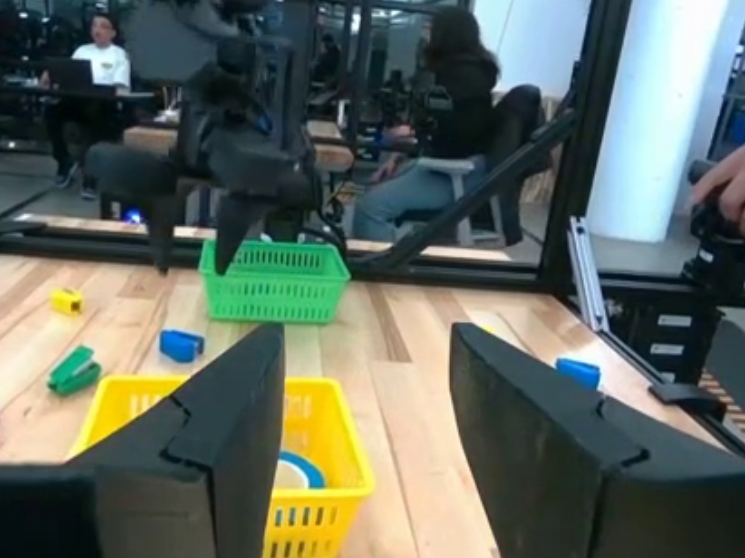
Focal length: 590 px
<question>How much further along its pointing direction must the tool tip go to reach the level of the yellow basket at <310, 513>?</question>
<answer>13.4 cm</answer>
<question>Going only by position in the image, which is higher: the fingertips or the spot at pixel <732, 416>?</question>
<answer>The fingertips</answer>
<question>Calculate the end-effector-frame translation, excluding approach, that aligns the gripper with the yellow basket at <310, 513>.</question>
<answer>Left by 1.4 cm, then down by 17.2 cm</answer>
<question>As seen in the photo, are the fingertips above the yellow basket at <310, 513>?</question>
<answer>Yes</answer>
